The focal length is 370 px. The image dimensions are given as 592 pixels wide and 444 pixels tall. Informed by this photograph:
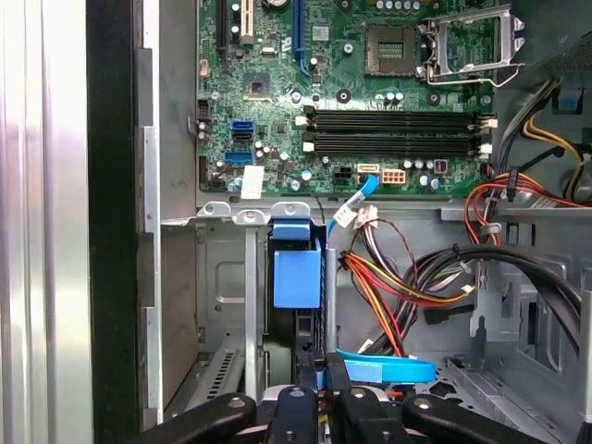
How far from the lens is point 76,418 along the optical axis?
1.079 ft

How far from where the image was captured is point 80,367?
12.88 inches

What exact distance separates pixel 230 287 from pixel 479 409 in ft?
0.69

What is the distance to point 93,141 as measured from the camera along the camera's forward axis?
146 mm

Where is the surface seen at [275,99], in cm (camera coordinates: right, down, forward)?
(-1.7, -10.5, 30.0)

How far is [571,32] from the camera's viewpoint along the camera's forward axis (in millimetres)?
231

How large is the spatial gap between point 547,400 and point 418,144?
203 millimetres

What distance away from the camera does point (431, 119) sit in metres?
0.30

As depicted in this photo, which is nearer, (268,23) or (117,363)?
(117,363)

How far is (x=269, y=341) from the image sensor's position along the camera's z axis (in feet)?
0.56

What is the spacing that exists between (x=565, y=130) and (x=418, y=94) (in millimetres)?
136

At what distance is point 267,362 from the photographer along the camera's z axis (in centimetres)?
17.2

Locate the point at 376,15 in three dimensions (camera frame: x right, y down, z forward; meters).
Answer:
(0.066, -0.174, 0.299)

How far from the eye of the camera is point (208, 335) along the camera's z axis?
1.053 feet

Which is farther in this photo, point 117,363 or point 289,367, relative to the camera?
point 289,367

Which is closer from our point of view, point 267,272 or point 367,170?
point 267,272

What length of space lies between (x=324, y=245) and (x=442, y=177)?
0.18 metres

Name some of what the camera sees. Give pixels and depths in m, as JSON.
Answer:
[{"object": "disk", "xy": [298, 273], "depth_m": 0.166}]
